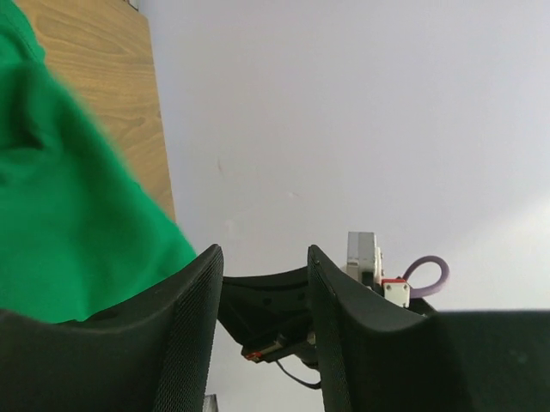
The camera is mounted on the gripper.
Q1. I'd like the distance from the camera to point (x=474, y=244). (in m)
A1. 0.615 m

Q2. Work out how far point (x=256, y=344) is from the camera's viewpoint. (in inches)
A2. 12.3 in

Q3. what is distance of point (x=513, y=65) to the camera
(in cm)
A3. 52.9 cm

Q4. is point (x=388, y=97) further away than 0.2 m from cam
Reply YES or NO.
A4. YES

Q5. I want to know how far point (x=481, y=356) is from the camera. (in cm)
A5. 3.1 cm

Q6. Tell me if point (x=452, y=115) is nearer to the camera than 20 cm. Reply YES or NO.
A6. NO

